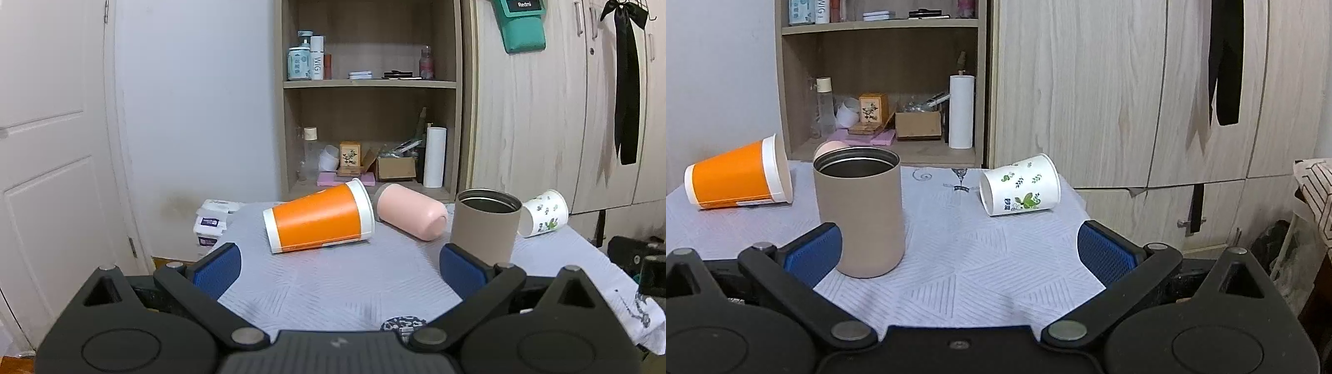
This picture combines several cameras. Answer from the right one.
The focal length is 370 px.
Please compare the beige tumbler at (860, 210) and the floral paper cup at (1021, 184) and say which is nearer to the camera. the beige tumbler
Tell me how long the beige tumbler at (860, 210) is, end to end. about 4.8 inches
